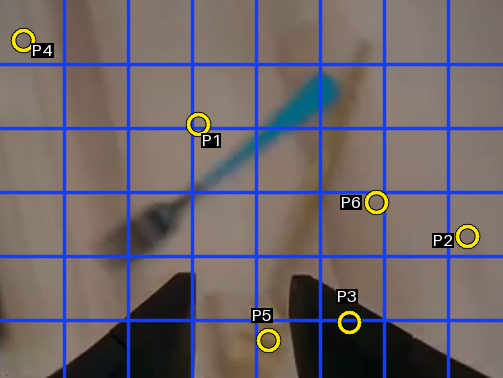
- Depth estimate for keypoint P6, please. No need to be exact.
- 280 millimetres
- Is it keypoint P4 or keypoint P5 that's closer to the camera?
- keypoint P5
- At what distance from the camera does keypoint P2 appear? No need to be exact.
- 269 millimetres
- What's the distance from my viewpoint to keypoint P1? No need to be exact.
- 304 millimetres
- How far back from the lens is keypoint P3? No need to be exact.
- 81 millimetres
